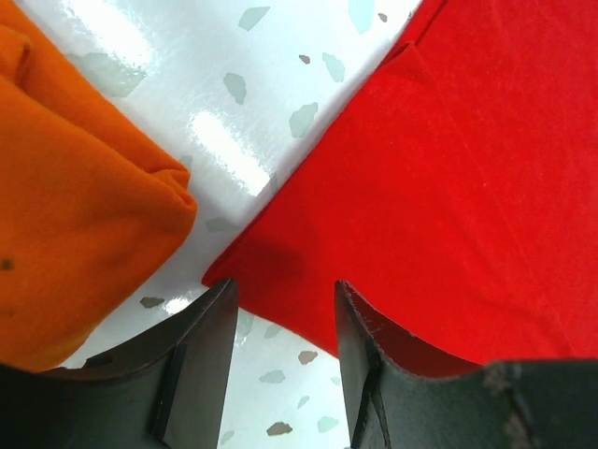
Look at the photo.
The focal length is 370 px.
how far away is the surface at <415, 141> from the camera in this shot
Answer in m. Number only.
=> 0.181
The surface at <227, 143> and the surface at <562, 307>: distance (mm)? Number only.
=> 294
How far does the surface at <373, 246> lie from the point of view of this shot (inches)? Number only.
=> 7.4
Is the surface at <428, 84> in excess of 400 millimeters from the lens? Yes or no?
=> No.
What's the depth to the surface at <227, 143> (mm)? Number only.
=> 144
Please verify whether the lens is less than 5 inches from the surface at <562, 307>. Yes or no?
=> No.
